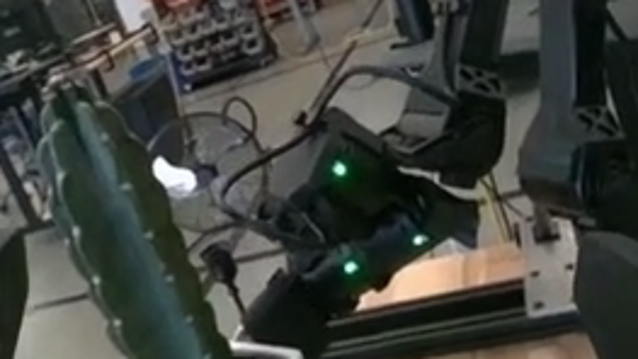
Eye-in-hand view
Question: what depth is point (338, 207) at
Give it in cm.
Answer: 55.5 cm.

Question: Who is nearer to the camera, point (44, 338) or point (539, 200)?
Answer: Point (539, 200).

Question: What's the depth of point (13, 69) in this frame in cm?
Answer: 415.0 cm.

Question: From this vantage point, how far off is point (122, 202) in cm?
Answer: 39.4 cm.

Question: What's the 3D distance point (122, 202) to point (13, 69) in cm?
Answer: 412.3 cm.

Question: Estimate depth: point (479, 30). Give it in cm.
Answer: 58.9 cm.

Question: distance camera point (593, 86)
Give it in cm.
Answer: 63.4 cm.

